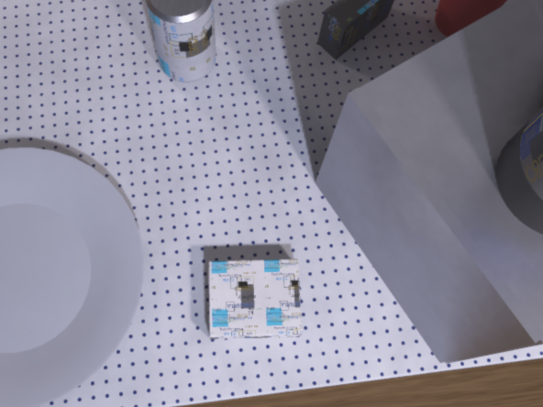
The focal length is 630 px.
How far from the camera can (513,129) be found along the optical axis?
0.478m

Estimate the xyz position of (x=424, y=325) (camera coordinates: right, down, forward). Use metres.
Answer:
(0.144, 0.116, 0.605)

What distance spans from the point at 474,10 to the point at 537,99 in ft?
0.725

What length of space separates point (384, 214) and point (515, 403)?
1007 mm

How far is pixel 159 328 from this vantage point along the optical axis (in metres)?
0.615

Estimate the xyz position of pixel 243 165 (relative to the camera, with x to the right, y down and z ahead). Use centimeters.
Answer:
(-3.0, -4.1, 67.3)

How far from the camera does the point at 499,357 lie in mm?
627

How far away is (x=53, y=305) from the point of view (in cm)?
61.1

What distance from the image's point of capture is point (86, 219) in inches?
25.04

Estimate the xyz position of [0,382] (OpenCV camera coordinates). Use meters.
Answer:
(-0.255, 0.169, 0.577)

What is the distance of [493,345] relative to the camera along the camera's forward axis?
49.1cm

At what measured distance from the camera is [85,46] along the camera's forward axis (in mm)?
707

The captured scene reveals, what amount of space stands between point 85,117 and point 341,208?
0.970 ft

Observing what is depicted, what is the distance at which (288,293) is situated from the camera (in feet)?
1.992

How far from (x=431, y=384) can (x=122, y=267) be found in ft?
3.115

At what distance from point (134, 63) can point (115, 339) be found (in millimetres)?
311

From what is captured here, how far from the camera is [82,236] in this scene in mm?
634

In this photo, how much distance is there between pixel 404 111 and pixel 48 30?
17.61 inches
